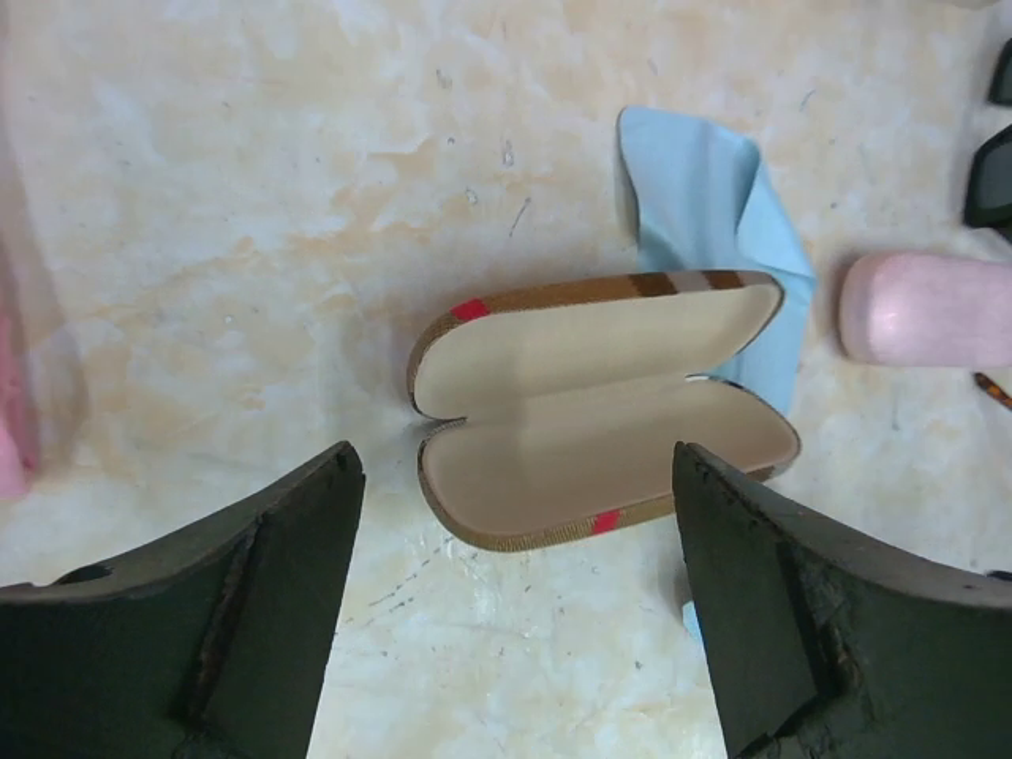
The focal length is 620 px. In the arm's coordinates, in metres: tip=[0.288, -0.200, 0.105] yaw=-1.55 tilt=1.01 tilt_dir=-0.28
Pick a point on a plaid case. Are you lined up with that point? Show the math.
Plaid case: pixel (514, 462)
Where the gripper would land if lowered straight down: (427, 449)
Offset right in the picture ≈ 0.033 m
Offset up in the picture ≈ -0.006 m
Picture right, in the arm's axes = (cos(yaw), sin(yaw)) = (cos(-1.55), sin(-1.55)) = (0.021, -1.000)
Picture up, in the arm's axes = (-sin(yaw), cos(yaw)) = (1.000, 0.021)
Move = offset right × picture right + offset up × picture up = 0.033 × (0.021, -1.000) + (-0.006) × (1.000, 0.021) = (-0.005, -0.033) m
Goal = tip + move = (0.288, -0.200) + (-0.005, -0.033) = (0.283, -0.233) m
Distance to move = √((-0.005)² + (-0.033)²) = 0.033 m
Lined up (within 0.02 m)? 0.033 ≥ 0.02, so no
